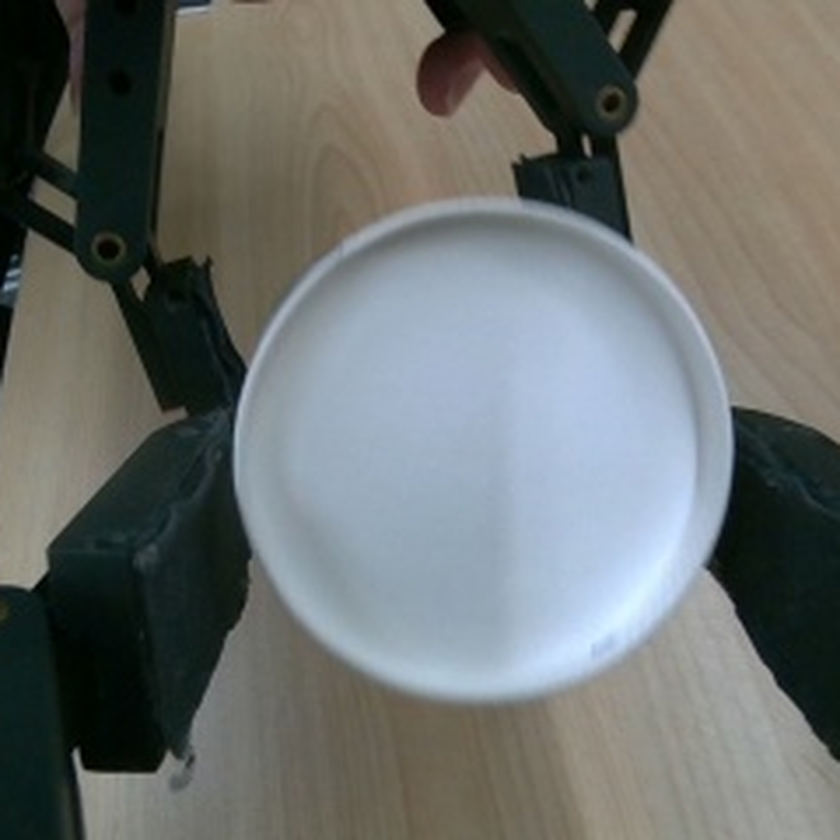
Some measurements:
The real-world width of the white paper cup @ x=484, y=414 is close to 5.4 centimeters.
Measured from the camera, the white paper cup @ x=484, y=414 is 8.4 centimeters away.
